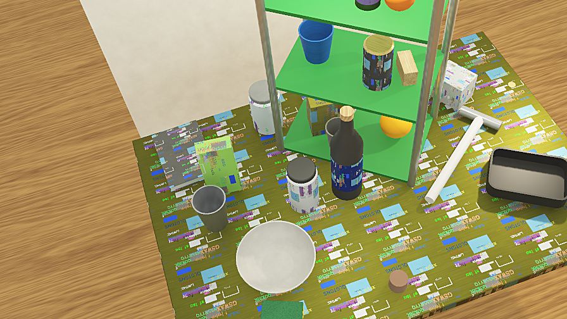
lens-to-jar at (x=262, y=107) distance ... 1.6 meters
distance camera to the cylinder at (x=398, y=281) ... 1.4 meters
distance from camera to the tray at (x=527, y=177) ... 1.5 meters
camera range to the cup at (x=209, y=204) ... 1.5 meters
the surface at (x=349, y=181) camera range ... 1.5 meters
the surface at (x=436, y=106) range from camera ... 1.6 meters
